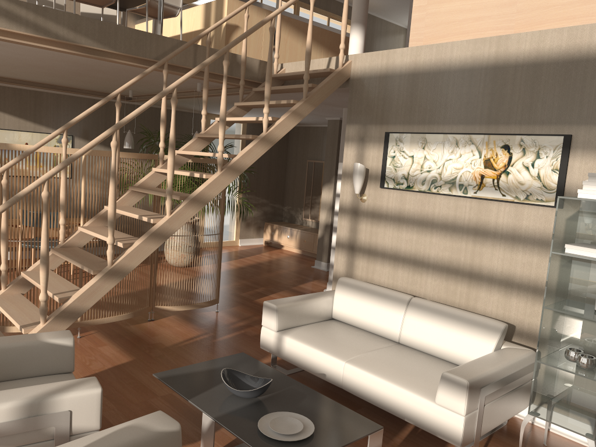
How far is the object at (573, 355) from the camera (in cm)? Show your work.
Edges: (564, 352), (583, 352)
Real size ≈ 11.0 cm
Size in the image = 583 - 564 = 19 px
Focal length ≈ 520 px
Depth = focal length * real size / size in the image = 520 * 11.0 / 19 = 301.1 cm
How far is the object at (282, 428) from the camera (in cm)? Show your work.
Edges: (257, 426), (314, 426)
Real size ≈ 29.3 cm
Size in the image = 314 - 257 = 57 px
Depth = focal length * real size / size in the image = 520 * 29.3 / 57 = 267.3 cm
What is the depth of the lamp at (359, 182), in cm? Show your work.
Edges: (359, 162), (360, 201)
Real size ≈ 34.8 cm
Size in the image = sqrt((360 - 359)^2 + (201 - 162)^2) = 39 px
Depth = focal length * real size / size in the image = 520 * 34.8 / 39 = 464.0 cm
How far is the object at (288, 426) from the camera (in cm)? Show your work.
Edges: (269, 425), (303, 425)
Real size ≈ 17.7 cm
Size in the image = 303 - 269 = 34 px
Depth = focal length * real size / size in the image = 520 * 17.7 / 34 = 270.7 cm
